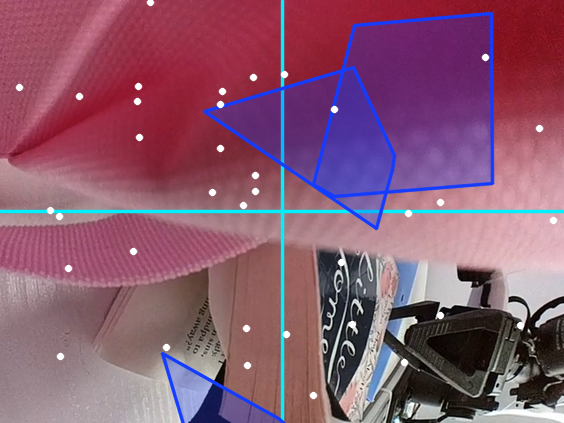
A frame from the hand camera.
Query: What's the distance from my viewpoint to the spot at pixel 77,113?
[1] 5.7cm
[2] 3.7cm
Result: 1
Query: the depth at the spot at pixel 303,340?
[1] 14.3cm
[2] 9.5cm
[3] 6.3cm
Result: 3
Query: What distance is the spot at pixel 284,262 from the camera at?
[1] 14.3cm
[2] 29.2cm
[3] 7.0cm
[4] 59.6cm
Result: 3
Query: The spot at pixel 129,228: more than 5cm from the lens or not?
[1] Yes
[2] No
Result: 1
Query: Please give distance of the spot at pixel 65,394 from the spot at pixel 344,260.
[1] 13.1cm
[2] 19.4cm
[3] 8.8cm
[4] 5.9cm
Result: 1
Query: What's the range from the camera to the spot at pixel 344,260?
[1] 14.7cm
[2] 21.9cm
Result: 1
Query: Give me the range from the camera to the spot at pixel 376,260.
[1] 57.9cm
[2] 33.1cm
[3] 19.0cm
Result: 3
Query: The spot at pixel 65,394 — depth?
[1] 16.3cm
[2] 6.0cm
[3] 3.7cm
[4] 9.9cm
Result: 2
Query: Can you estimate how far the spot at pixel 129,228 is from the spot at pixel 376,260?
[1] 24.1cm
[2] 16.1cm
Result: 2
